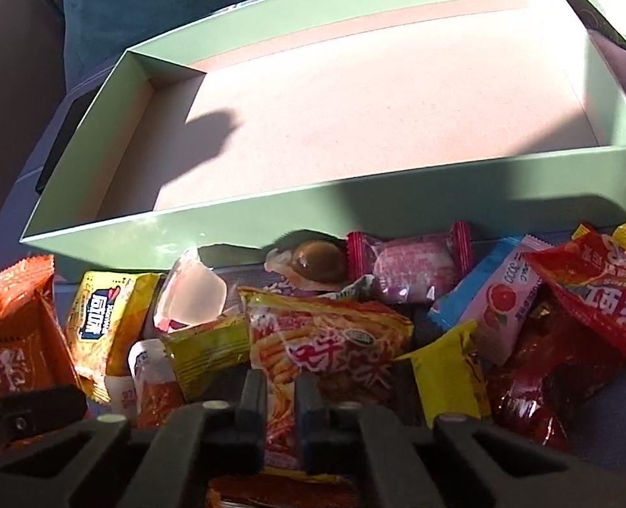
Tell me whether point (523, 416) is closer to the camera than the jelly cup seen at (192, 293). Return JSON.

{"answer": true}

Distance of the red-and-yellow stick-snack bag seen at (325, 345) from the lens? Measure in centimeters. Return JSON.

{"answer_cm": 14.7}

i need the depth for point (532, 392)
Measure in centimeters. Return JSON.

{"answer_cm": 17.0}

If you measured straight from the pink sweet seen at (412, 261) to the jelly cup seen at (192, 293) with a ruler, what would you get? Measure in centimeters. Return JSON.

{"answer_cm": 11.7}

How far from the camera would you say the pink sweet seen at (412, 261) is? Measure in centimeters. Return JSON.

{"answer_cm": 22.9}

Point (576, 82) is how far from the camera? Measure in centimeters. Return JSON.

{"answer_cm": 26.6}

